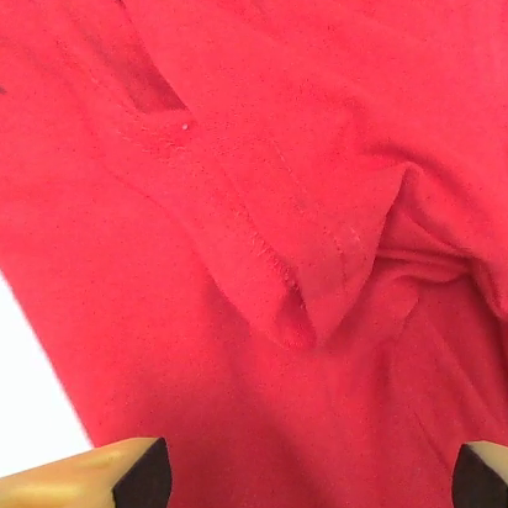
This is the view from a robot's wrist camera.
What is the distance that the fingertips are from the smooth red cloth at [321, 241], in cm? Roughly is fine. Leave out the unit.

6

